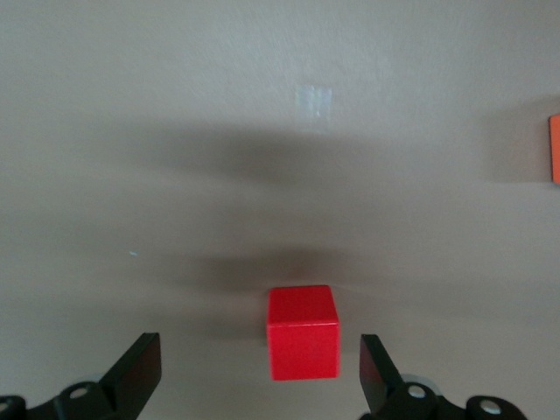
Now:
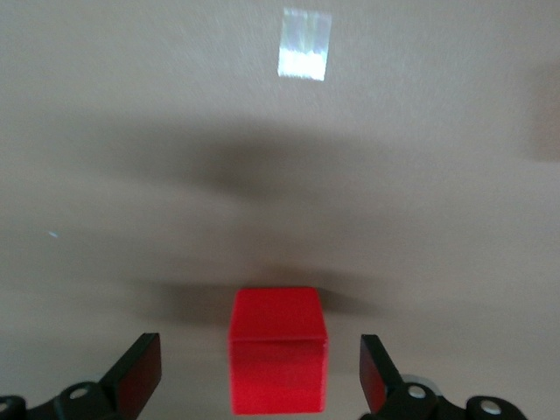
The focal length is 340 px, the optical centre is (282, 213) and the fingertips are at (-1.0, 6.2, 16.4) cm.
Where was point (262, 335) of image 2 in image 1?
[290, 321]
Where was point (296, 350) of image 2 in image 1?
[316, 332]
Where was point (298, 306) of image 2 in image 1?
[316, 298]
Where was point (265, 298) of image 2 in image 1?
[290, 293]
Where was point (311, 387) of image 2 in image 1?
[329, 359]
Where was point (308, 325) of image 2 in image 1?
[324, 314]
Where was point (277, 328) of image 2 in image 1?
[301, 315]
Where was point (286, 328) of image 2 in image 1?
[308, 315]
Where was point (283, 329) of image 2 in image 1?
[305, 316]
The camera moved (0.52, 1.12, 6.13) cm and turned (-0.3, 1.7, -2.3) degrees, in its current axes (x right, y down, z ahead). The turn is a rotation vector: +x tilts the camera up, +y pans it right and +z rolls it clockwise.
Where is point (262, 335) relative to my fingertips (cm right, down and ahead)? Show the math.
Same point in image 1: (290, 321)
Lens distortion: small
Corrected for the turn = (290, 321) rotated by (0.3, -1.7, 2.3) degrees = (276, 319)
Parallax in y = 319 - 335 = -16 px
Pixels from centre = 319 - 213 = 106 px
Depth = (focal length · move down - pixels from centre · move ahead) / parallax = (340 · 1.12 - 106 · 6.13) / (-16) = (380.8 - 649.78) / (-16) = -268.98 / (-16) = 16.8 cm
Right of the camera = (x - centre x) · depth / focal length = (262 - 282) · 16.8 / 340 = -1.0 cm
Down from the camera = (y - centre y) · depth / focal length = (335 - 213) · 16.8 / 340 = 6.0 cm
From the fingertips = (right, down, depth) - fingertips = (-1.0, 6.0, 16.8) - (-1.0, 6.2, 16.4) = (0.0, -0.2, 0.4) cm
Would the fingertips close on that exact spot? yes
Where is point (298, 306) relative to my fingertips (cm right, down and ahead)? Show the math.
Same point in image 1: (316, 298)
Lens distortion: small
Corrected for the turn = (316, 298) rotated by (0.3, -1.7, 2.3) degrees = (302, 297)
Parallax in y = 297 - 306 = -9 px, too small to triangulate
Depth by eye ≈ 18.7 cm
Right of the camera = (x - centre x) · depth / focal length = (298 - 282) · 18.7 / 340 = 0.9 cm
Down from the camera = (y - centre y) · depth / focal length = (306 - 213) · 18.7 / 340 = 5.1 cm
From the fingertips = (right, down, depth) - fingertips = (0.9, 5.1, 18.7) - (-1.0, 6.2, 16.4) = (1.9, -1.1, 2.3) cm
Would the fingertips close on that exact spot? no
